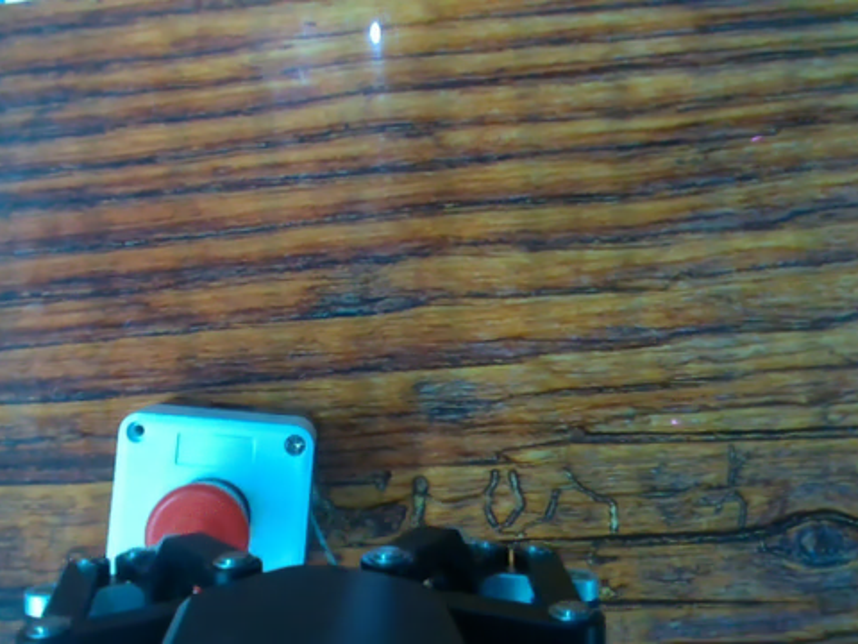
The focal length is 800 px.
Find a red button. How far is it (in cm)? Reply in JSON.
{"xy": [195, 516], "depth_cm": 25.8}
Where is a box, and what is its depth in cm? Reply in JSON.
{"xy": [217, 460], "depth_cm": 28.9}
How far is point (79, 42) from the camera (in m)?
0.365
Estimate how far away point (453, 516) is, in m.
0.356
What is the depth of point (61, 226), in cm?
36.3
